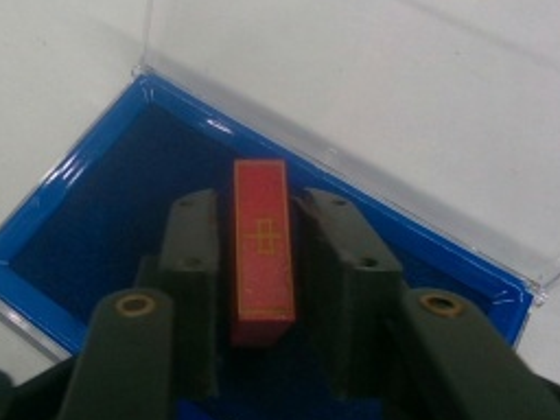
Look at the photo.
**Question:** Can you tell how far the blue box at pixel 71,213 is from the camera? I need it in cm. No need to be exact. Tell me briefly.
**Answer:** 13 centimetres, roughly.

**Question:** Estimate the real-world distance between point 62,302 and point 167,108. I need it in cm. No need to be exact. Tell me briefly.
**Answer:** About 7 centimetres, straight-line.

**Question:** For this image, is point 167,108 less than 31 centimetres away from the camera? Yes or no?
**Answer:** yes

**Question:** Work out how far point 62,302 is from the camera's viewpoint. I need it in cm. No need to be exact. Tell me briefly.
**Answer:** Close to 12 centimetres.

